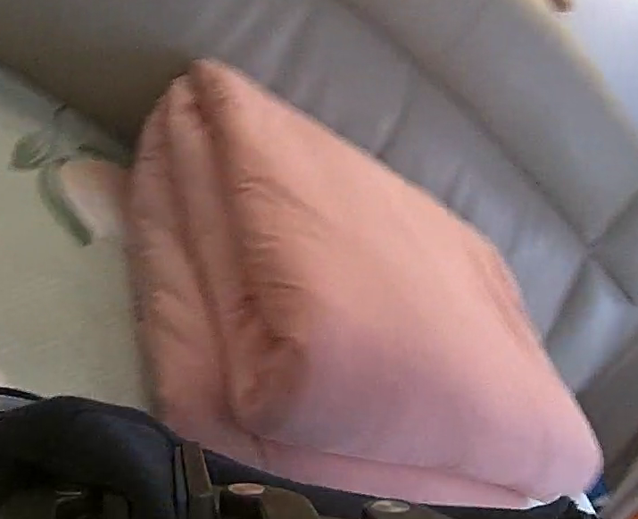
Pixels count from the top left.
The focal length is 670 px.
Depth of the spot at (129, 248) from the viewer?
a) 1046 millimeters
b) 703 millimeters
b
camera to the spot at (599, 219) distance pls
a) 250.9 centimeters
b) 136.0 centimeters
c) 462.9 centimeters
b
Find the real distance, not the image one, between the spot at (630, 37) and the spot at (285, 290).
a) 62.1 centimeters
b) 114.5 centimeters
b
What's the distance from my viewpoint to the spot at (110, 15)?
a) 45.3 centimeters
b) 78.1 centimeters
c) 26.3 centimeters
b
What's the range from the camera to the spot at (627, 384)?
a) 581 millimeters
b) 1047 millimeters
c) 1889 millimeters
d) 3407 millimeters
c
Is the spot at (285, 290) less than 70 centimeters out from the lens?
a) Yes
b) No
a
